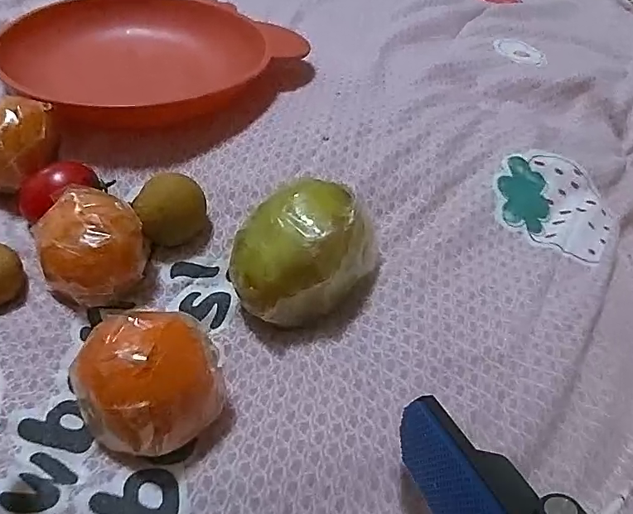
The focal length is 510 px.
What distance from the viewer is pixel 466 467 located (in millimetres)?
87

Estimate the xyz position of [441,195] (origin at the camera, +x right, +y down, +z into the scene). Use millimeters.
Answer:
(50, -24, 196)

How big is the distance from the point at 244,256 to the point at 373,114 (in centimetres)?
10.7

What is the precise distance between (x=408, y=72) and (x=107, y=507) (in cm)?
24.3

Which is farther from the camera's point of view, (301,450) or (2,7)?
(2,7)

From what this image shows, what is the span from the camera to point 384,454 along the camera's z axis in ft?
0.434

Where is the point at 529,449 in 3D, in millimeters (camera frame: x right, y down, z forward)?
(65, 54, 132)

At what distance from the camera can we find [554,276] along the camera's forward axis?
17.6 cm

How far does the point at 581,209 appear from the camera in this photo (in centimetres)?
20.5

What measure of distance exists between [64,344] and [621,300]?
0.205 metres

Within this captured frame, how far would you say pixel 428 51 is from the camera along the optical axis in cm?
27.8

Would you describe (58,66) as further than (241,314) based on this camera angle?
Yes

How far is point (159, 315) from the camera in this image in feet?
0.418

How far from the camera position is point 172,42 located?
266mm

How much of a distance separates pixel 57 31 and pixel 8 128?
0.388 feet

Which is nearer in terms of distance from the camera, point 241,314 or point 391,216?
point 241,314

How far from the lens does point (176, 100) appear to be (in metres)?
0.191
